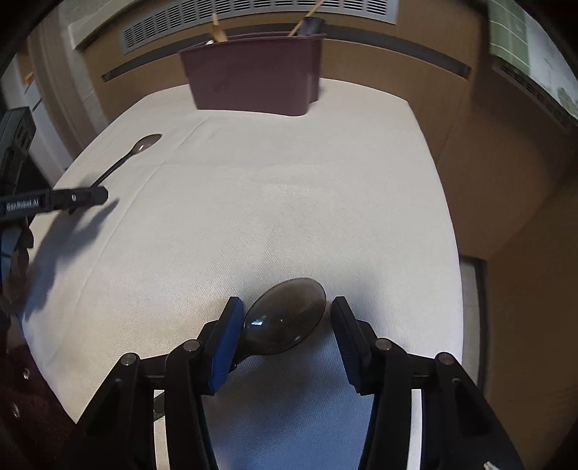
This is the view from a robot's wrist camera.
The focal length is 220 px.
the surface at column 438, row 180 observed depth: 18 centimetres
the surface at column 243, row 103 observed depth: 24 centimetres
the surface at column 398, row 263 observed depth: 14 centimetres
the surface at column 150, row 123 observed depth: 27 centimetres
